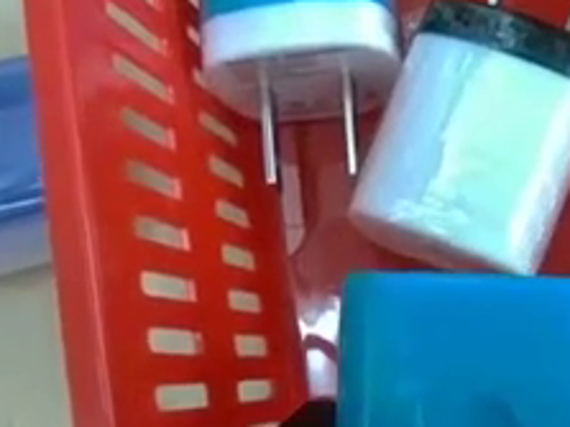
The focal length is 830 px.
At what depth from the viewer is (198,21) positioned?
0.131m

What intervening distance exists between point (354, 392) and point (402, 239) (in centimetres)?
3.5

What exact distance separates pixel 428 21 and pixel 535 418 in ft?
0.210

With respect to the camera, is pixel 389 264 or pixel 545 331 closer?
pixel 545 331

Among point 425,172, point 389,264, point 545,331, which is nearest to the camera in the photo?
point 545,331

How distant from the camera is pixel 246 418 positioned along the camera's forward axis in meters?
0.116

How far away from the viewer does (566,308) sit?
8.3 centimetres

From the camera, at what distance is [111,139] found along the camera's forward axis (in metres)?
0.102

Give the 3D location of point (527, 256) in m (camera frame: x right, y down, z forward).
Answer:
(0.034, 0.006, 0.112)

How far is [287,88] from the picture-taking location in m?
0.133

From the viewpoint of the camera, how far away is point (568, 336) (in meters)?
0.083

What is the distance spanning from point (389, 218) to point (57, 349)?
71mm

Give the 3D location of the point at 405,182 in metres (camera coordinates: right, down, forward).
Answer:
(0.017, -0.004, 0.115)

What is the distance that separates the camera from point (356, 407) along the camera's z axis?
88 mm

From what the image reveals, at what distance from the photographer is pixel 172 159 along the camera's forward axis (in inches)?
4.52

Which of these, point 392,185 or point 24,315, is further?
point 24,315

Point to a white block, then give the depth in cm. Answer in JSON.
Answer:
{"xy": [474, 131], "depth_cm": 11.4}
